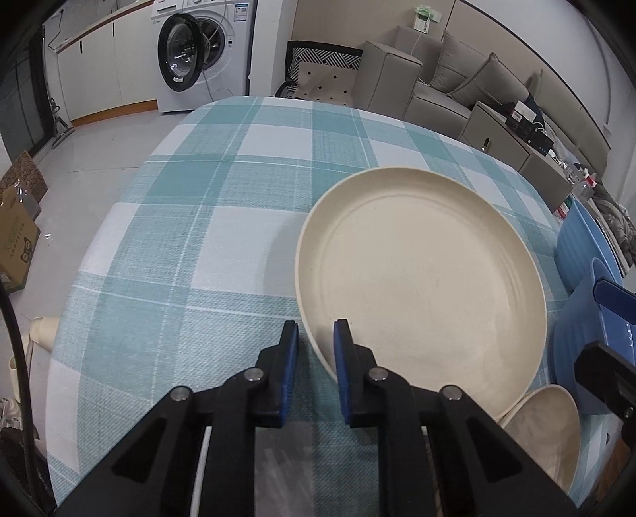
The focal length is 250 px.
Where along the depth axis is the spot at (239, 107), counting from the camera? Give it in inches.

11.2 inches.

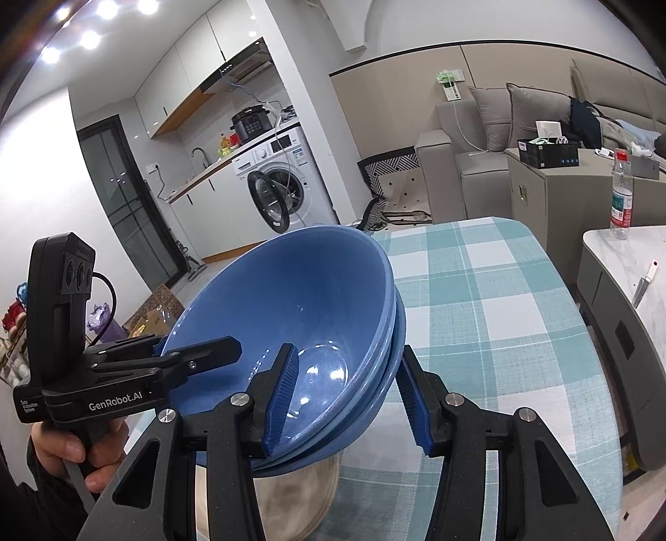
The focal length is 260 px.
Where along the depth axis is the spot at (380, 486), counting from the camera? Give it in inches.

6.8 inches.

